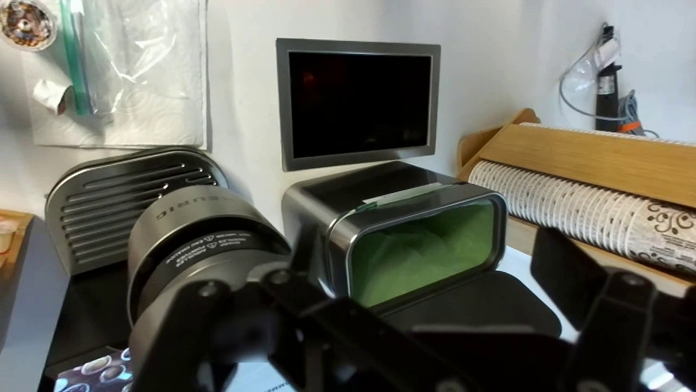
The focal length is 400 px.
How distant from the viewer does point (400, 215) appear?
1.494 feet

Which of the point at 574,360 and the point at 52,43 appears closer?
the point at 574,360

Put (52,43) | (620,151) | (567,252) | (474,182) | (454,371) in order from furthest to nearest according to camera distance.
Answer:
(474,182)
(620,151)
(52,43)
(567,252)
(454,371)

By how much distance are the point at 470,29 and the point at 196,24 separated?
1.516 feet

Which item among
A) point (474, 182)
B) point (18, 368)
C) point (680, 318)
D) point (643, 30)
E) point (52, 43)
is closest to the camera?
point (680, 318)

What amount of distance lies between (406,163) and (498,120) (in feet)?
0.764

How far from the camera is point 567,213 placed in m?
0.587

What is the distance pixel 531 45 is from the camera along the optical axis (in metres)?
0.782

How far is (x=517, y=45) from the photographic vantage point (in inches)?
30.16

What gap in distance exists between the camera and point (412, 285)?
0.508 m

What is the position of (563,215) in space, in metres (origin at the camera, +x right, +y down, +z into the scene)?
(0.316, 0.027, 0.594)

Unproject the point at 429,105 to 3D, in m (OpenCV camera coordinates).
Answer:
(0.140, -0.164, 0.707)

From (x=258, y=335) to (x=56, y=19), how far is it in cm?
44.2

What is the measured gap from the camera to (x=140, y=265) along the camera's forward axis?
0.843 ft

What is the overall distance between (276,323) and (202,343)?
2.8 cm

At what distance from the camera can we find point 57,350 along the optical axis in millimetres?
341

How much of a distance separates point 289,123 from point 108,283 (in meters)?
0.306

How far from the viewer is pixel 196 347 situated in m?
0.087

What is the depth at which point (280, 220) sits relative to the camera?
2.024ft

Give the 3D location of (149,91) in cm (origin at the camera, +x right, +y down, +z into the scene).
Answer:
(-24.5, -12.9, 48.5)

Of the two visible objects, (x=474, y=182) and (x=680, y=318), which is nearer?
(x=680, y=318)

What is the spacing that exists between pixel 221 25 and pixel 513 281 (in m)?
0.502
